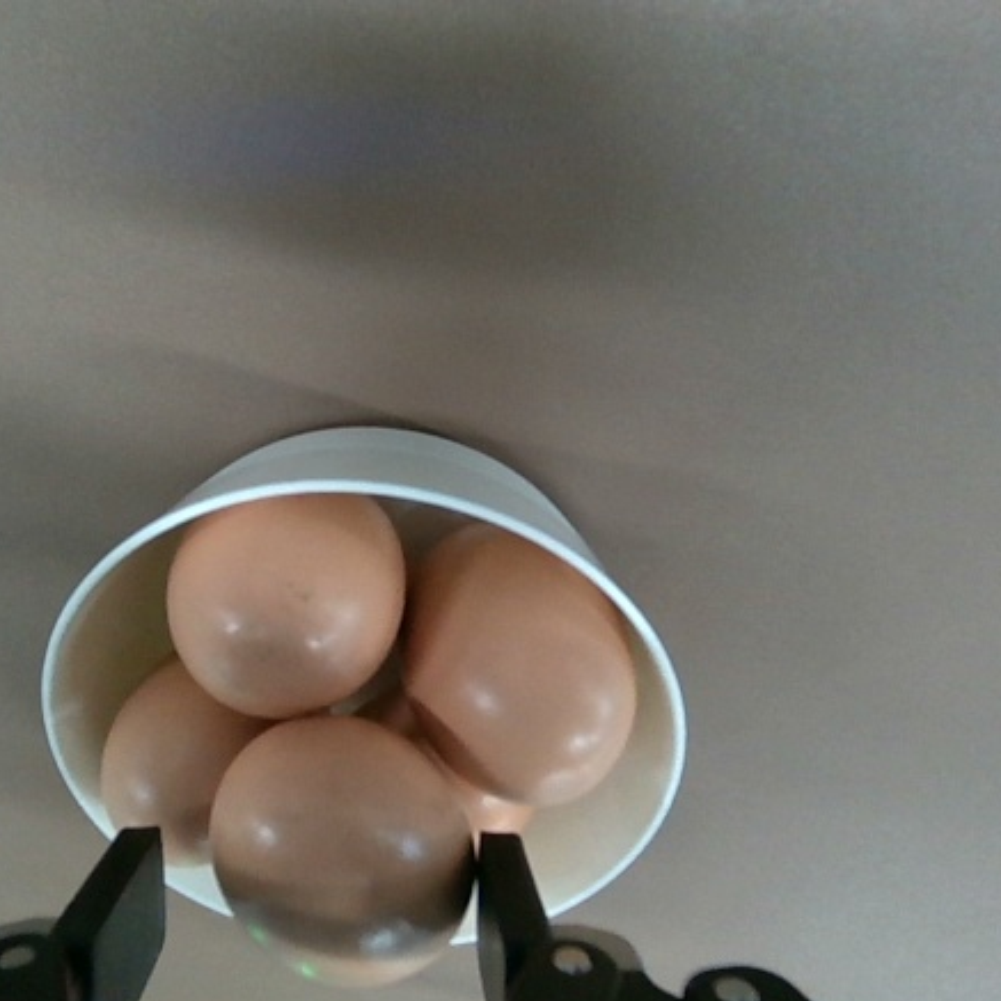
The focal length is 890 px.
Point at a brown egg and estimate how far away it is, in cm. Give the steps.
Position in the image: (282, 582)
Endpoints: (168, 605), (402, 605)
Size in pixels = 402 - 168 = 234 px
True size ≈ 4.0 cm
Depth = focal length · true size / size in pixels = 890 · 4.0 / 234 = 15.2 cm
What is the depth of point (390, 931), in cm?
14.1
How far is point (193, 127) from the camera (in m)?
0.15
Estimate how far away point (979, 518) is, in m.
0.18
